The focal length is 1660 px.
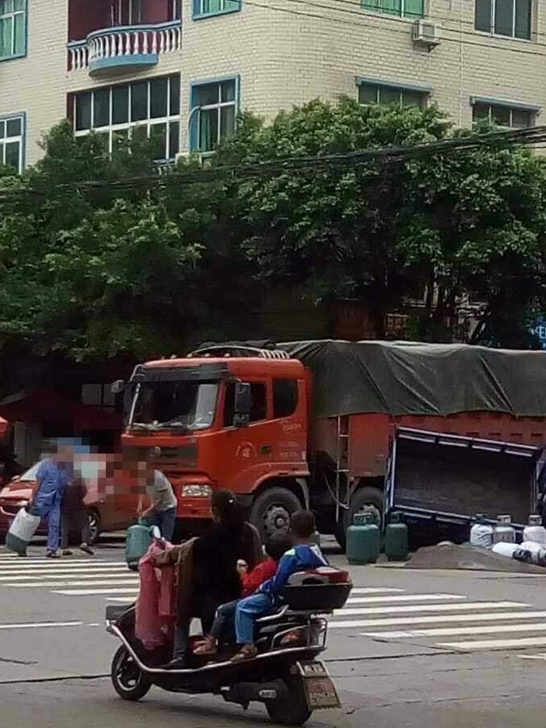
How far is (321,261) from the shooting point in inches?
1339

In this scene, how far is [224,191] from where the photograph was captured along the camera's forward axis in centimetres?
3543

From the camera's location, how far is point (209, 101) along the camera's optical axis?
127 ft

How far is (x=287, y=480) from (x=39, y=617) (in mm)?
9773

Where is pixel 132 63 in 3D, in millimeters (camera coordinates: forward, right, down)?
(40064, -3372, -7203)

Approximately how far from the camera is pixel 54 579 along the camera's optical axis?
69.7 feet

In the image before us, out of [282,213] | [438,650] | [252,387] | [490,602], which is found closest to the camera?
[438,650]

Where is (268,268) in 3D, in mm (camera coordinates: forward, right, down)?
(34560, -91, -1986)

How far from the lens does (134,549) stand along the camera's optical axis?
2306 cm

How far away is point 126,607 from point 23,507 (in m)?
15.0

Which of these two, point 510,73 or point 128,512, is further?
point 510,73

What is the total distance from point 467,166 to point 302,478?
991cm

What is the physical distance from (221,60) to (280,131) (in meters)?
4.60

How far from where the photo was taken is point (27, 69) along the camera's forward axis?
4337 centimetres

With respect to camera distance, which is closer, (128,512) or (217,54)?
(128,512)

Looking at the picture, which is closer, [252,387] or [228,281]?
[252,387]

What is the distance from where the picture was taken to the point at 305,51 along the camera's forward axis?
122 ft

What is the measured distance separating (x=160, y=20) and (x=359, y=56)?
5.94m

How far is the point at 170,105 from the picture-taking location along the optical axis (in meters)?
39.7

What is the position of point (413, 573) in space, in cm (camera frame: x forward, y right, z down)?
(2399, 203, 304)

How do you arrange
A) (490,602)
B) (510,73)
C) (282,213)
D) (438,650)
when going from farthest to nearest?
1. (510,73)
2. (282,213)
3. (490,602)
4. (438,650)

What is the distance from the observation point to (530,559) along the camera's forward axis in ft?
81.7

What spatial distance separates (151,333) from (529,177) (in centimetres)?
848
